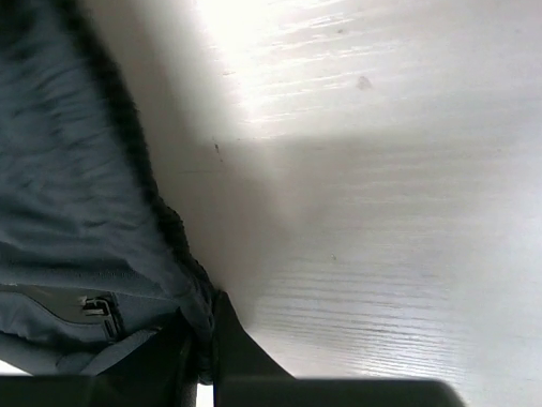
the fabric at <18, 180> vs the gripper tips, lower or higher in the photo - higher
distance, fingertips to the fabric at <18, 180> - 7.3 centimetres
